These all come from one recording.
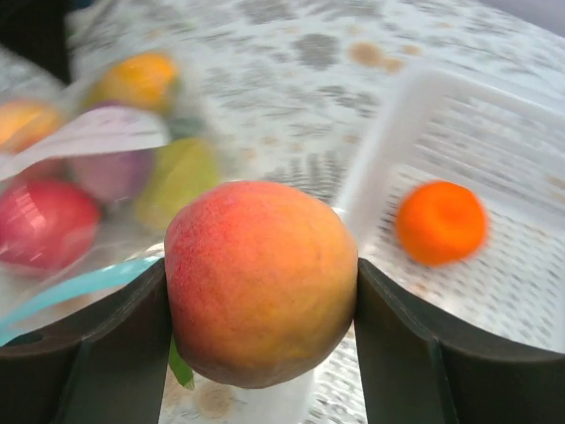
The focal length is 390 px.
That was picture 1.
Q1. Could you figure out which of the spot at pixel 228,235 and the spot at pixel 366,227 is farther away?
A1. The spot at pixel 366,227.

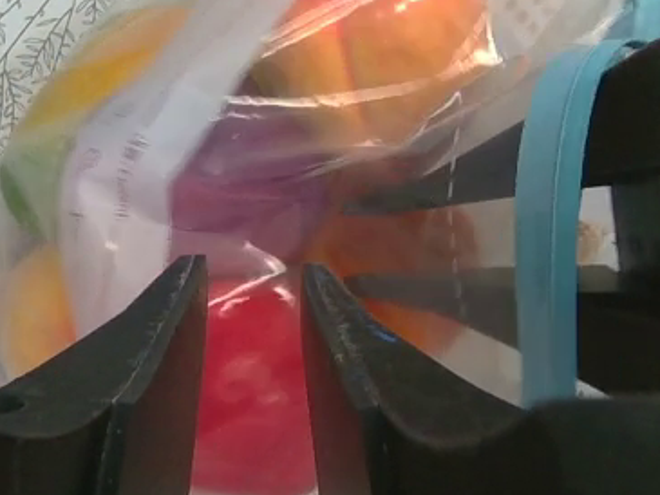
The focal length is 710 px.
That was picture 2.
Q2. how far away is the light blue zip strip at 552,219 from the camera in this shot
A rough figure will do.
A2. Roughly 152 millimetres.

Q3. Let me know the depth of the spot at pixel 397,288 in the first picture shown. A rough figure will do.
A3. Roughly 112 millimetres.

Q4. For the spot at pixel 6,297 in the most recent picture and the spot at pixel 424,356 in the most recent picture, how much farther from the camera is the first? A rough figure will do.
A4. Roughly 186 millimetres.

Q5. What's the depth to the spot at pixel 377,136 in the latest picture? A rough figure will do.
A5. Roughly 217 millimetres.

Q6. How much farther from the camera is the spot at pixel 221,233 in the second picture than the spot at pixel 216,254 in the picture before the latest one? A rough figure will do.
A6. 102 millimetres.

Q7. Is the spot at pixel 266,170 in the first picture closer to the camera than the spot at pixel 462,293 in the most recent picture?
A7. Nope.

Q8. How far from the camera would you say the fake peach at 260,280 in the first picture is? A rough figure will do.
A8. Roughly 107 millimetres.

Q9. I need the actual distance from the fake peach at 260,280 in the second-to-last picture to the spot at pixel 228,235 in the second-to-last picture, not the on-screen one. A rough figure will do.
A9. Roughly 16 millimetres.

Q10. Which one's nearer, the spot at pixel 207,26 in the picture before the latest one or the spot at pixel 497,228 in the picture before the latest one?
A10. The spot at pixel 497,228 in the picture before the latest one.

